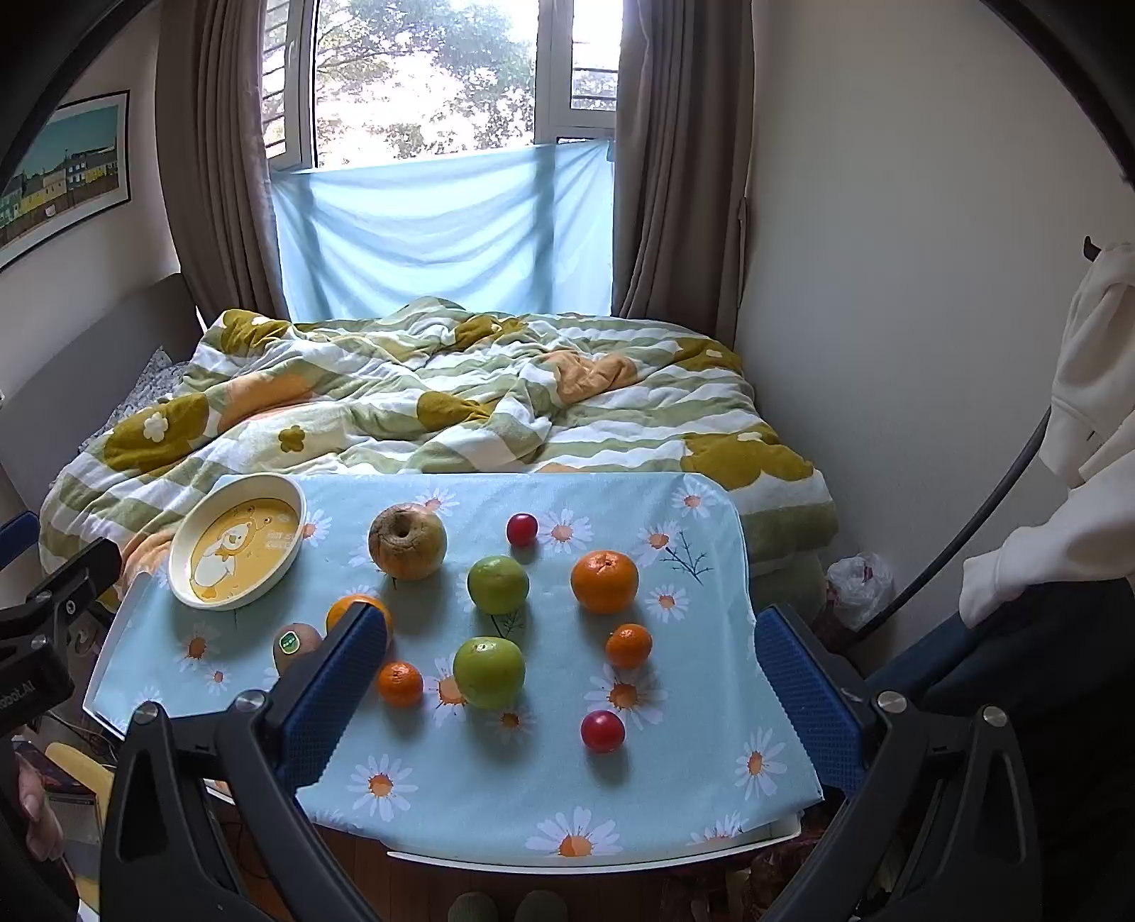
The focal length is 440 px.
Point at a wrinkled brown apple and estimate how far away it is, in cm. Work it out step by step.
Pixel: (406, 541)
Edges: (407, 503), (407, 581)
Span in pixels = 581 - 503 = 78 px
Actual span ≈ 6.9 cm
Distance = focal length · actual span / span in pixels = 440 · 6.9 / 78 = 38.9 cm
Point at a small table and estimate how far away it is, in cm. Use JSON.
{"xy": [497, 801], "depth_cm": 24.7}
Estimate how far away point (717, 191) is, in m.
1.129
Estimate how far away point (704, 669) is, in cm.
32.9
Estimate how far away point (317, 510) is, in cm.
45.3
